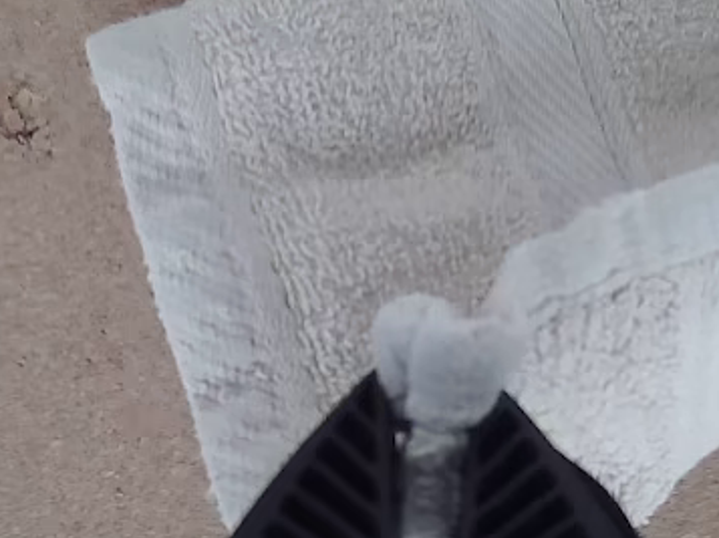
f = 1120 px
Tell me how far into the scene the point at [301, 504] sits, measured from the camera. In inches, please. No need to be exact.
Looks like 5 in.

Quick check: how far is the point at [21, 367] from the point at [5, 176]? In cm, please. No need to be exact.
It's about 4 cm.

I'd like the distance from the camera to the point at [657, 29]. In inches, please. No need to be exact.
Its depth is about 8 in.

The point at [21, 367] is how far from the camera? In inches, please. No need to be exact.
That's 9 in.

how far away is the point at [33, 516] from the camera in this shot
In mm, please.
Maybe 217 mm.

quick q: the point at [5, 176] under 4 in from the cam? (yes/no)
No.

